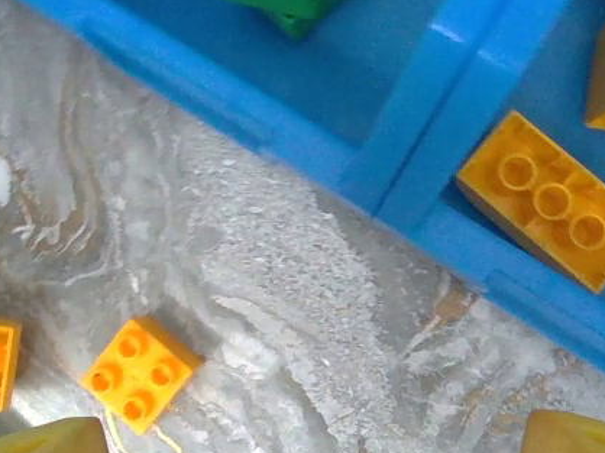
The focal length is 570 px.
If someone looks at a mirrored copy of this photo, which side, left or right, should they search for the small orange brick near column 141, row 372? right
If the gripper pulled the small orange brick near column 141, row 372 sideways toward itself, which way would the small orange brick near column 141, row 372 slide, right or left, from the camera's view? right
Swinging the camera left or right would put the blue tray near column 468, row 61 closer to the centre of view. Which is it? right
